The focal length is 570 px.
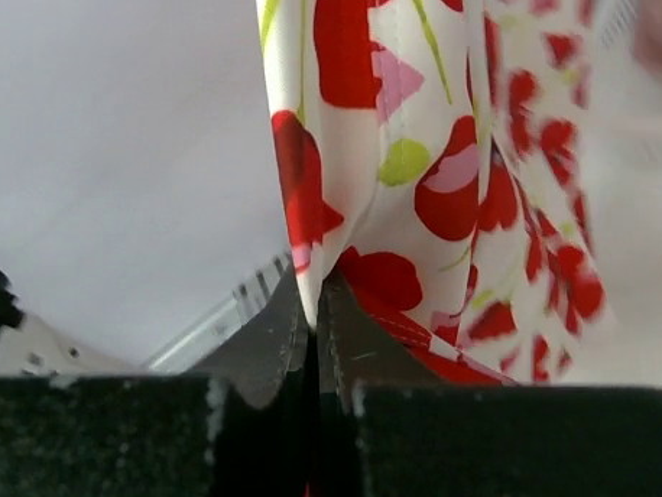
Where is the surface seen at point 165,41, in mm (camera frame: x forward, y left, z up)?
(491, 148, 188)

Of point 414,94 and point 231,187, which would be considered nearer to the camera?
point 414,94

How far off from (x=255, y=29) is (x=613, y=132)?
0.347 metres

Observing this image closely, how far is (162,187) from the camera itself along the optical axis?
57.9 cm

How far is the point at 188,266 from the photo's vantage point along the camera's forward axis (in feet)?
2.149

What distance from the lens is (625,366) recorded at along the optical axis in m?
0.442

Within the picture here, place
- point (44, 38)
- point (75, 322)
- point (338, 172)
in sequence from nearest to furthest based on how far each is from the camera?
1. point (338, 172)
2. point (44, 38)
3. point (75, 322)

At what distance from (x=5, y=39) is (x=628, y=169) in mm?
554

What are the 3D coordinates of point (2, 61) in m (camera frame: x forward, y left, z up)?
(0.457, 0.278, 0.159)

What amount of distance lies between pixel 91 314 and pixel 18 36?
323 millimetres

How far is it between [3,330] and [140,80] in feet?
0.911

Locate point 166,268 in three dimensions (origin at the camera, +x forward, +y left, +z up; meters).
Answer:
(0.646, 0.188, -0.020)

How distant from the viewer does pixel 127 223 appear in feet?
1.945

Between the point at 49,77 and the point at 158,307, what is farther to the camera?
the point at 158,307

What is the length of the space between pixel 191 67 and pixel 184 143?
0.259 feet

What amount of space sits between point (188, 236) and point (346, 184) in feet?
1.727

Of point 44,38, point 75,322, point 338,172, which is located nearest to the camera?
point 338,172

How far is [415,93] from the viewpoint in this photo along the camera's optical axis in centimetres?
13.9

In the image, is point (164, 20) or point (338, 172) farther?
point (164, 20)

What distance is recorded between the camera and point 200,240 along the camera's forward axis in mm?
638

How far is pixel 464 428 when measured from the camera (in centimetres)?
3.7

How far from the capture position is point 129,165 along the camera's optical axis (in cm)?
55.2

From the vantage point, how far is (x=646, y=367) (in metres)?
0.434
